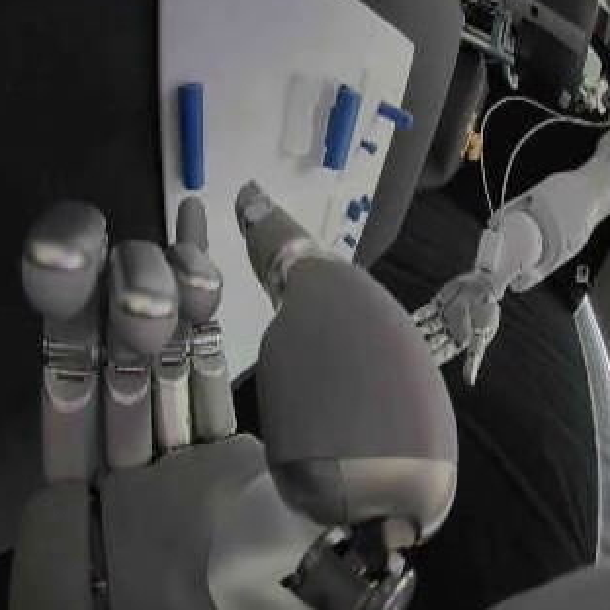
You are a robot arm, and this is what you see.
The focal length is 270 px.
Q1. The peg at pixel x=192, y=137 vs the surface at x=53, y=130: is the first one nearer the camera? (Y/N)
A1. N

